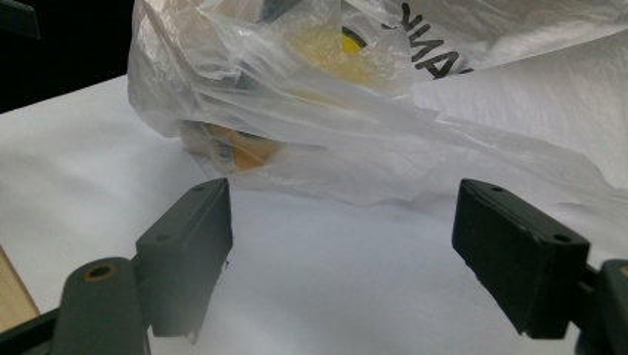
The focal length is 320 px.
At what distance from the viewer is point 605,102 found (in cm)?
20.0

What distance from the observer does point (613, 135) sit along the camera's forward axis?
197 mm

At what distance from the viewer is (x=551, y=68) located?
0.709 ft

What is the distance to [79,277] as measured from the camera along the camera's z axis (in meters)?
0.061

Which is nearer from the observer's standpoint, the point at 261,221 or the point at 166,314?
the point at 166,314

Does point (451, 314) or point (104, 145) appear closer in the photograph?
point (451, 314)

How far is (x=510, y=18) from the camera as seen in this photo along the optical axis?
0.209 meters

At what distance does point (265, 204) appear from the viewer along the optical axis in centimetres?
25.5

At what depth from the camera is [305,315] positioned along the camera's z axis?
0.580ft

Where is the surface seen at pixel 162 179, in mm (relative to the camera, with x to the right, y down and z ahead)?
(-141, 2, 299)

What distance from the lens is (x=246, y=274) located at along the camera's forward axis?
203 mm

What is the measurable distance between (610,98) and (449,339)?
178mm

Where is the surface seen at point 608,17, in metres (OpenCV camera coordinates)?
(0.171, -0.093, 0.187)

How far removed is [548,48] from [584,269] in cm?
19.1

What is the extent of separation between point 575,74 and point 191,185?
0.981ft

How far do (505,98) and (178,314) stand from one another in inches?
10.42

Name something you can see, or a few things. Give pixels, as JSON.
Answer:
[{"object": "bag", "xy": [356, 89]}]

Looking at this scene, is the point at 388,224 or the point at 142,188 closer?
the point at 388,224
